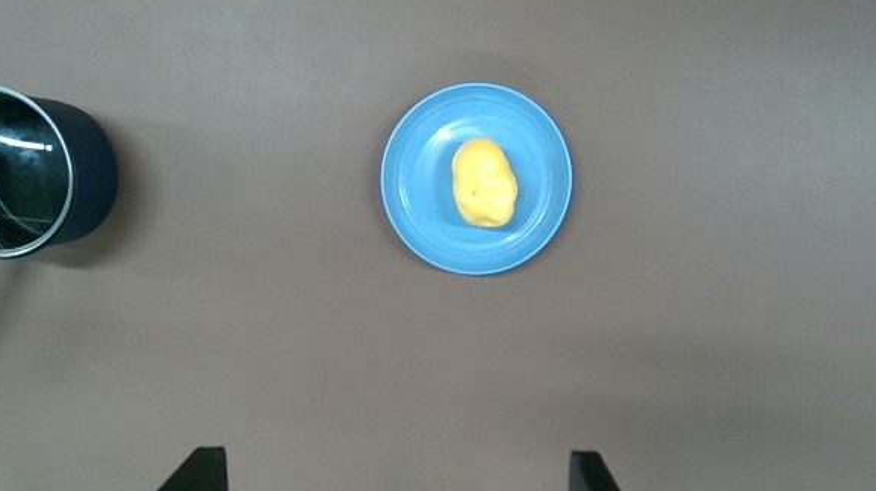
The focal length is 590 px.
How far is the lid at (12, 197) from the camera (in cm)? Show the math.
Physical size: about 16.2 cm
Endpoints: (12, 91), (12, 256)
Size in the image = 256 - 91 = 165 px
Distance from the camera = focal length * physical size / size in the image = 590 * 16.2 / 165 = 57.9 cm
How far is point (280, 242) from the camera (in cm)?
64.7
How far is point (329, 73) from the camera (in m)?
0.620
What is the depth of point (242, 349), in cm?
66.6
